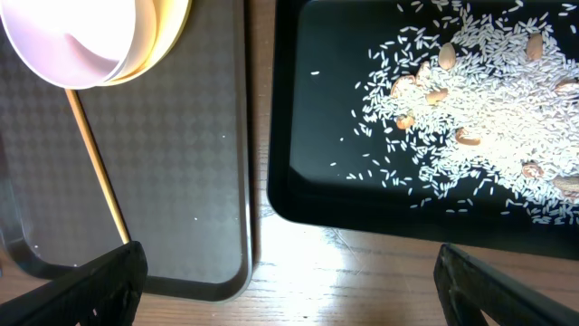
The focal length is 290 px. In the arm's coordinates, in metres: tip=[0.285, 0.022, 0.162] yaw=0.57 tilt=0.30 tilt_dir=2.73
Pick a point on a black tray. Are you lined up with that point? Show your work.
Black tray: pixel (328, 31)
Going straight down, the gripper lands at: (320, 166)
Gap right in the image ≈ 0.005 m
Gap up in the image ≈ 0.112 m
Image right, in the arm's axes = (cos(yaw), sin(yaw)) = (cos(0.57), sin(0.57)) = (0.842, 0.540)
Image up, in the arm's axes = (-sin(yaw), cos(yaw)) = (-0.540, 0.842)
Move = gap right * image right + gap up * image up = 0.005 * (0.842, 0.540) + 0.112 * (-0.540, 0.842) = (-0.056, 0.097) m
New position = tip + move = (0.285, 0.022) + (-0.056, 0.097) = (0.229, 0.119) m
Distance to move = sqrt((-0.056)^2 + 0.097^2) = 0.112 m
Lined up (within 0.02 m)? 0.112 >= 0.02, so no
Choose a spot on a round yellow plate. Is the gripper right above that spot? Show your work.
Round yellow plate: pixel (169, 33)
Going straight down, the gripper lands at: (320, 166)
Gap right in the image ≈ -0.123 m
Gap up in the image ≈ 0.111 m
Image right, in the arm's axes = (cos(yaw), sin(yaw)) = (cos(0.57), sin(0.57)) = (0.842, 0.540)
Image up, in the arm's axes = (-sin(yaw), cos(yaw)) = (-0.540, 0.842)
Move = gap right * image right + gap up * image up = -0.123 * (0.842, 0.540) + 0.111 * (-0.540, 0.842) = (-0.164, 0.027) m
New position = tip + move = (0.285, 0.022) + (-0.164, 0.027) = (0.121, 0.049) m
Distance to move = sqrt((-0.164)^2 + 0.027^2) = 0.166 m
Lined up (within 0.02 m)? 0.166 >= 0.02, so no
